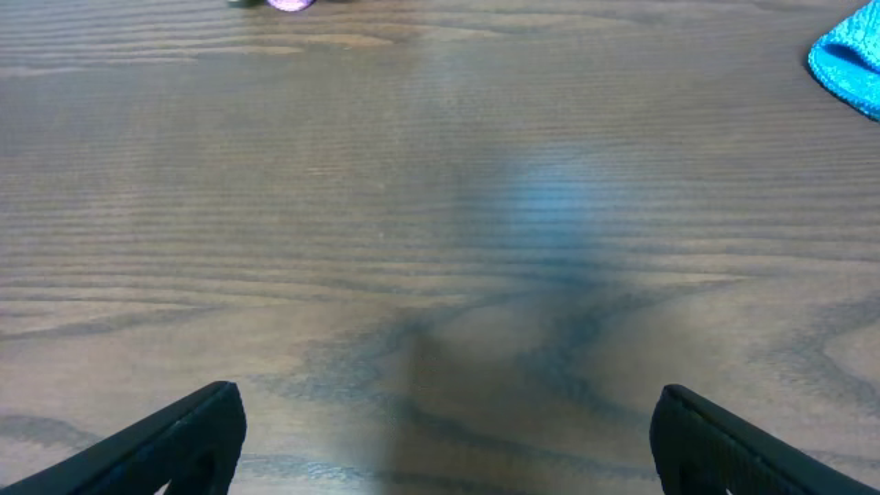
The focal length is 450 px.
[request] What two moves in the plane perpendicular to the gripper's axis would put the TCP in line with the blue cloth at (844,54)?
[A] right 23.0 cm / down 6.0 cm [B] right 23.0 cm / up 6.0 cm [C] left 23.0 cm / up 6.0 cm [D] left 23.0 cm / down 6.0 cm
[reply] [B] right 23.0 cm / up 6.0 cm
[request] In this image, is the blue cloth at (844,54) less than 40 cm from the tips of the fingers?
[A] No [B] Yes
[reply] [B] Yes
